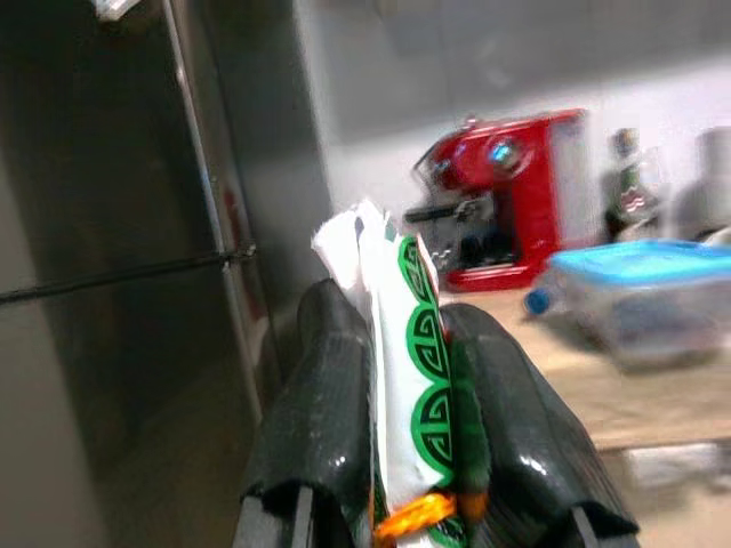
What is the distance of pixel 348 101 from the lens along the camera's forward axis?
0.914 metres

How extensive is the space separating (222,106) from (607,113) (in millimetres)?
717

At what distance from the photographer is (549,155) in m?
0.684

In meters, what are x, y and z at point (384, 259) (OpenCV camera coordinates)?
(0.003, -0.003, 0.091)

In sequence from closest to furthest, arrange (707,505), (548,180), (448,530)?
1. (448,530)
2. (707,505)
3. (548,180)

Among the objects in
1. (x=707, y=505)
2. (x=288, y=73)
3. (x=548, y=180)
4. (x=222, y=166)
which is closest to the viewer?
(x=707, y=505)

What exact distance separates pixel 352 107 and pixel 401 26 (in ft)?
0.575

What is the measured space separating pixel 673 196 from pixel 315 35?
2.478 ft

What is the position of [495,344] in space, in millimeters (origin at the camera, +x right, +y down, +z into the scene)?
(20, 11, 74)

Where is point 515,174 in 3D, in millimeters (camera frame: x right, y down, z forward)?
(221, -149, 693)

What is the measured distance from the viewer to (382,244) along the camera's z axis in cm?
9.4

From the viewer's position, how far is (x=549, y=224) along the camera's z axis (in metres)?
0.703

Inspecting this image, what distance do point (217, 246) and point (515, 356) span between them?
43.1 cm

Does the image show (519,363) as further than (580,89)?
No

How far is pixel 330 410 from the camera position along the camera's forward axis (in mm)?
61

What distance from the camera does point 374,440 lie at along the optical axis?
0.073m

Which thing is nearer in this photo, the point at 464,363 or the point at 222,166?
the point at 464,363

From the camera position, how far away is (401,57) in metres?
0.889

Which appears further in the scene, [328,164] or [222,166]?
[328,164]

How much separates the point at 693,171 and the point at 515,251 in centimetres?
43.9

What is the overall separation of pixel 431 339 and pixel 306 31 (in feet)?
3.150

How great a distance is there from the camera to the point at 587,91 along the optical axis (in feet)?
2.853

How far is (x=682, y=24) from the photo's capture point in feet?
2.752
